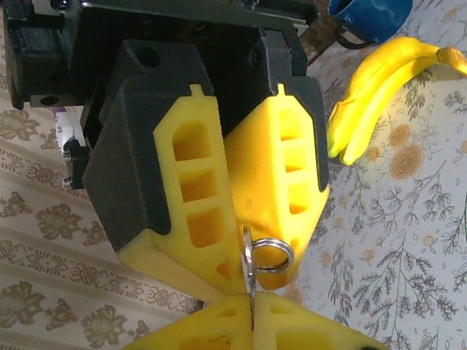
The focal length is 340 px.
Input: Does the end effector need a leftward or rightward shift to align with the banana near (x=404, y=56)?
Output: Right
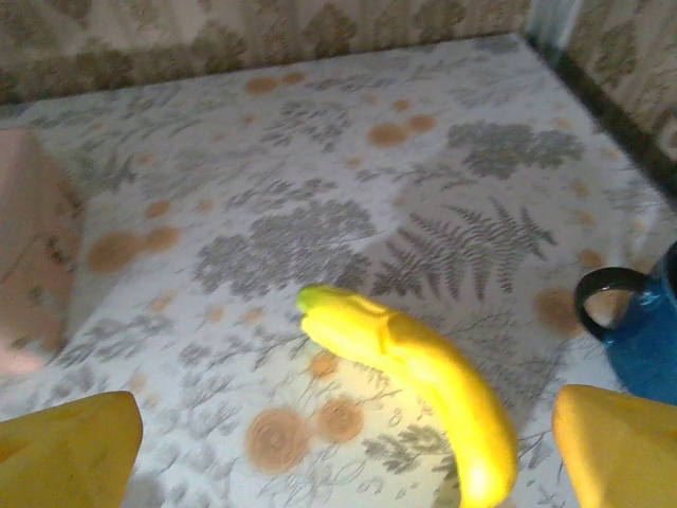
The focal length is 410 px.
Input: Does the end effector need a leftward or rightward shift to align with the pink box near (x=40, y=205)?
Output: Left
